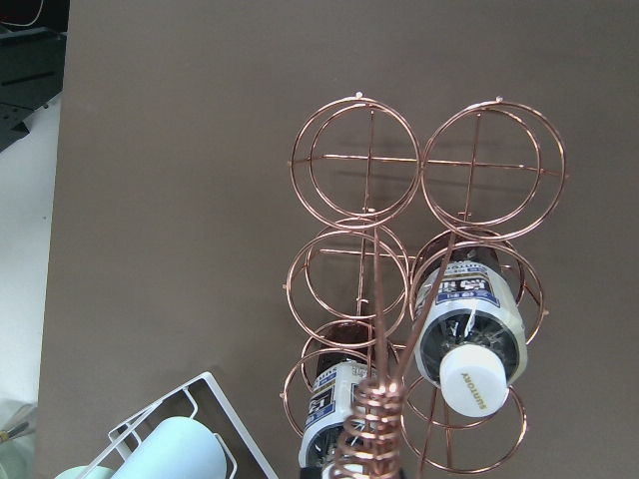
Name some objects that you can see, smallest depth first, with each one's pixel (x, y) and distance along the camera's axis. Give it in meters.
- bottle with white cap: [456, 377]; 0.247 m
- bottle with white cap: [338, 374]; 0.332 m
- light blue cup: [178, 447]; 0.363 m
- copper wire bottle rack: [495, 170]; 0.409 m
- white wire rack: [125, 437]; 0.483 m

